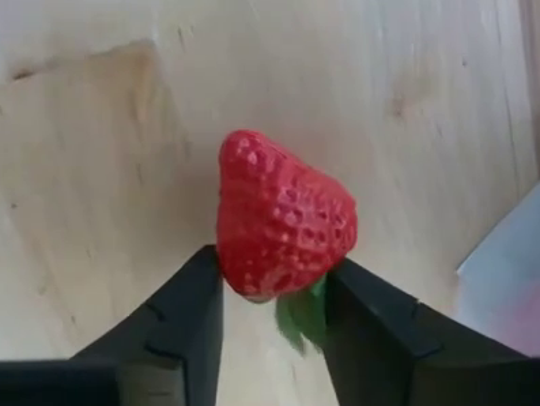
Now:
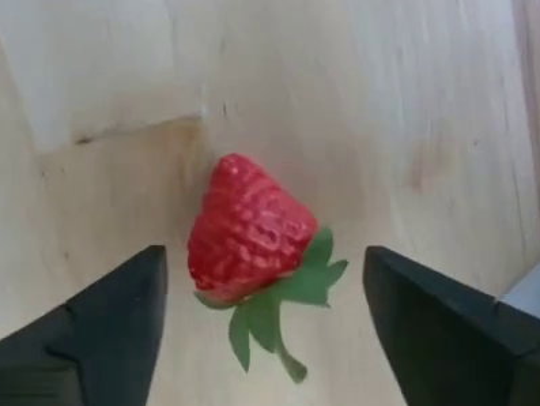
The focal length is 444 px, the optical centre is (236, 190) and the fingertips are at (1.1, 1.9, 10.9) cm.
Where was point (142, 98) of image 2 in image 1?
[84, 23]
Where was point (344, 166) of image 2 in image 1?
[317, 95]
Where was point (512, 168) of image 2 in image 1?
[503, 87]
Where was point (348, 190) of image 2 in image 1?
[323, 123]
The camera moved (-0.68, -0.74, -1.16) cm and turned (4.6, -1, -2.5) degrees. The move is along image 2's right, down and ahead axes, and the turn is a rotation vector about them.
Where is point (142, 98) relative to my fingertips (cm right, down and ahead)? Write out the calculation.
Match in image 1: (84, 23)
Lens distortion: small
With the camera's turn undone = (84, 23) rotated by (-4.6, 1, 2.5) degrees = (103, 57)
Parallax in y = 57 − 98 = -41 px
Pixels from centre = 57 − 190 = -133 px
Depth = (focal length × move down − pixels from centre × move ahead) ÷ parallax = (444 × (-0.74) − (-133) × (-1.16)) ÷ (-41) = (-328.56 − 154.28) ÷ (-41) = -482.84 ÷ (-41) = 11.8 cm
Right of the camera = (x − centre x) × depth ÷ focal length = (142 − 236) × 11.8 ÷ 444 = -2.5 cm
Down from the camera = (y − centre y) × depth ÷ focal length = (98 − 190) × 11.8 ÷ 444 = -2.4 cm
Offset = (right, down, depth) − fingertips = (-2.5, -2.4, 11.8) − (1.1, 1.9, 10.9) = (-3.6, -4.3, 0.9) cm
Between the fingers? no
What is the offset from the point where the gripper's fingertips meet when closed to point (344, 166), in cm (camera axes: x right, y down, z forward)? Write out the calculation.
Match in image 1: (317, 95)
Lens distortion: small
With the camera's turn undone = (317, 95) rotated by (-4.6, 1, 2.5) degrees = (327, 135)
Parallax in y = 135 − 166 = -31 px
Pixels from centre = 135 − 190 = -55 px
Depth = (focal length × move down − pixels from centre × move ahead) ÷ parallax = (444 × (-0.74) − (-55) × (-1.16)) ÷ (-31) = (-328.56 − 63.8) ÷ (-31) = -392.36 ÷ (-31) = 12.7 cm
Right of the camera = (x − centre x) × depth ÷ focal length = (344 − 236) × 12.7 ÷ 444 = 3.1 cm
Down from the camera = (y − centre y) × depth ÷ focal length = (166 − 190) × 12.7 ÷ 444 = -0.7 cm
Offset = (right, down, depth) − fingertips = (3.1, -0.7, 12.7) − (1.1, 1.9, 10.9) = (2.0, -2.6, 1.8) cm
Between the fingers? no
